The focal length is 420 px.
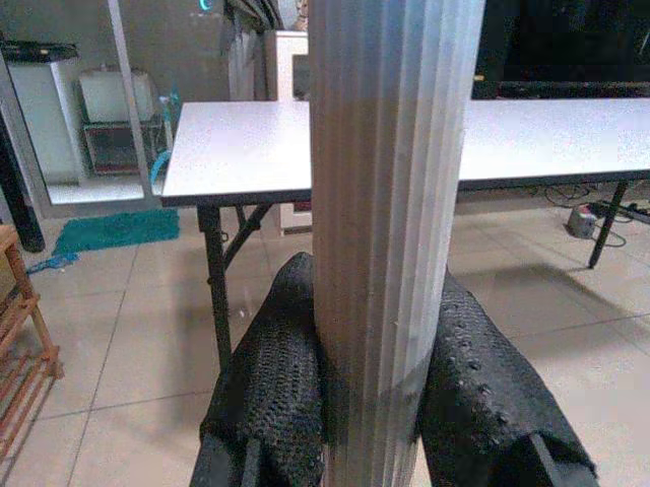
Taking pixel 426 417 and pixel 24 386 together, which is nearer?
pixel 426 417

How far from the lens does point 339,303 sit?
61mm

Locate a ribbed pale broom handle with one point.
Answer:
[392,202]

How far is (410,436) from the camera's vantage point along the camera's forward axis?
0.073 m

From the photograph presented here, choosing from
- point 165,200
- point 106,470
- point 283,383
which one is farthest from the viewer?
point 106,470

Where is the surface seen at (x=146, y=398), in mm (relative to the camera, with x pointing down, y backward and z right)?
(404, -1052, -460)

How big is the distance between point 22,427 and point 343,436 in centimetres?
122.7

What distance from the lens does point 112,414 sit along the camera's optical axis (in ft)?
3.308

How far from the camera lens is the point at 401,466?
0.078 metres

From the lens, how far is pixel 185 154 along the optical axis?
718 mm

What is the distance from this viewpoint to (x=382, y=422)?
2.69 inches

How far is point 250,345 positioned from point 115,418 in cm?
114.0

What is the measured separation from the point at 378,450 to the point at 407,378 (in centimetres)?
1.8

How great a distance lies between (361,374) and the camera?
0.064m

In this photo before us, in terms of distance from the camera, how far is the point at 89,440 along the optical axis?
3.115 ft

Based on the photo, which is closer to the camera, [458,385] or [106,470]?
[458,385]

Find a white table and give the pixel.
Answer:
(244, 153)

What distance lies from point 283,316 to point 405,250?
0.026 m

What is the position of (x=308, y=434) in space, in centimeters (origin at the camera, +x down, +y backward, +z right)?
(2.7, -5.7, -0.2)
